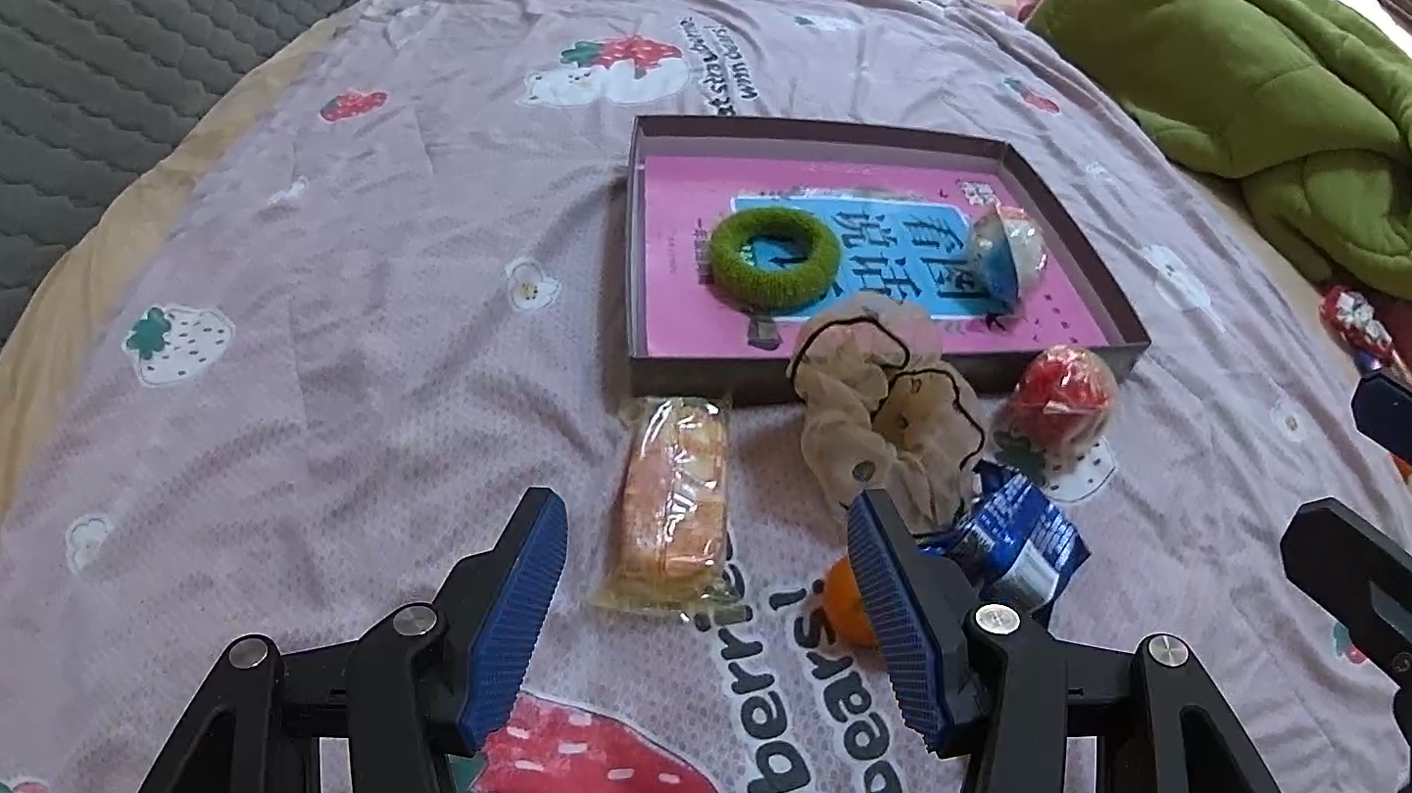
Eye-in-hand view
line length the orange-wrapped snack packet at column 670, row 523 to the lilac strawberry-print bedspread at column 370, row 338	18.6 centimetres.
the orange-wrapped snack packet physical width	4.0 centimetres.
